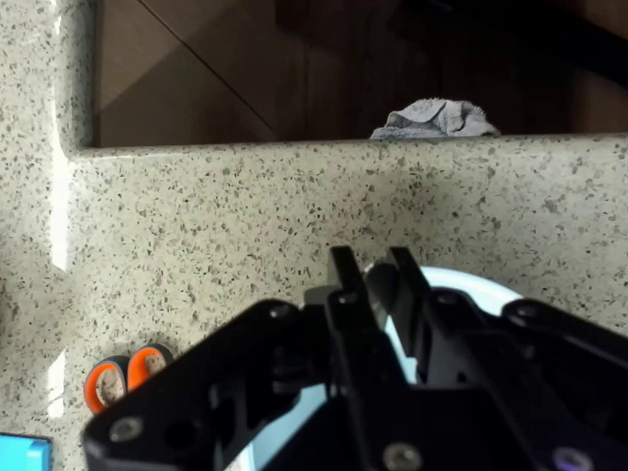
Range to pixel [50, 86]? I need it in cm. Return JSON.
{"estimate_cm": 36.3}
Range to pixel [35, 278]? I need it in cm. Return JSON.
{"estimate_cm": 36.1}
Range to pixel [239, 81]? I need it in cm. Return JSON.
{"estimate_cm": 85.5}
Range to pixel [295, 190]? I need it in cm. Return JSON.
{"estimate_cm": 33.2}
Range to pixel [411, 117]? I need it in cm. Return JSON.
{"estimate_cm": 42.9}
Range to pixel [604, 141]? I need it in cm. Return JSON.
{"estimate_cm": 30.5}
